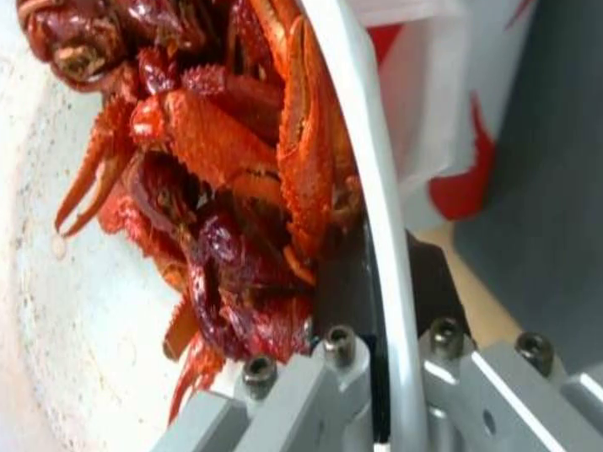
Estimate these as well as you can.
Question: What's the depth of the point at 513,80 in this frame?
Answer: about 39.2 centimeters

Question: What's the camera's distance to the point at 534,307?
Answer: about 42.0 centimeters

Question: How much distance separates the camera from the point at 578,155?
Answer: about 34.4 centimeters

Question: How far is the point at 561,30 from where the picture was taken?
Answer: about 33.8 centimeters

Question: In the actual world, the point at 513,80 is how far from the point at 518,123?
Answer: about 3.3 centimeters

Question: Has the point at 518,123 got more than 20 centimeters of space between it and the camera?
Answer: yes

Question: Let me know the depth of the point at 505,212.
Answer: about 43.3 centimeters

